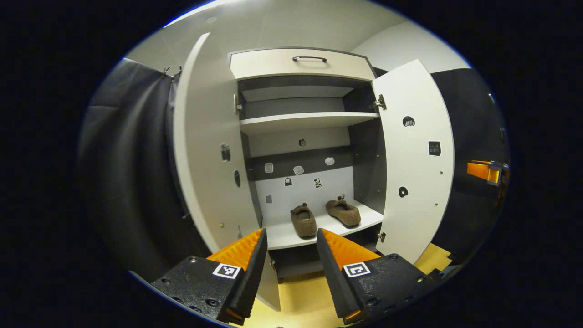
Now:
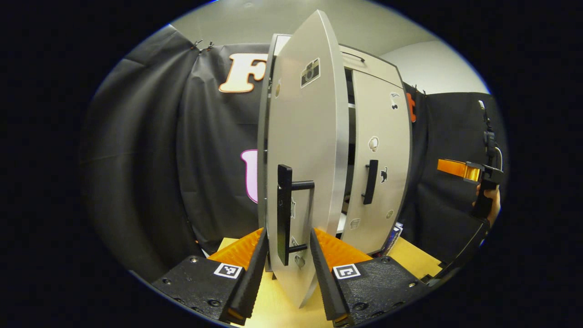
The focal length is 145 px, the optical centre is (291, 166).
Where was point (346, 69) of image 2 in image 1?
[305, 75]
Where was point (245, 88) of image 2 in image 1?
hidden
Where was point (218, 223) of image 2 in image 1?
hidden
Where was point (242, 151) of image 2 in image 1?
hidden
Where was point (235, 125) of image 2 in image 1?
hidden
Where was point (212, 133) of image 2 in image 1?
hidden
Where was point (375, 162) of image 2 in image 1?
moved
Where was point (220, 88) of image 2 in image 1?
hidden
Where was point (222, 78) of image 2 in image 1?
hidden
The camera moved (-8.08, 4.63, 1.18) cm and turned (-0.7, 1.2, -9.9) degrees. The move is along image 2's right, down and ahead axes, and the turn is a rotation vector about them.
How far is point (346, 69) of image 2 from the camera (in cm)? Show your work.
Match in image 1: (305, 75)
Lens distortion: too large to triangulate
Depth by eye ≈ 34.7 cm
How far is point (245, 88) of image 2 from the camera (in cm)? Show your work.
Match in image 1: hidden, so can't triangulate
Depth by eye ≈ 57.6 cm
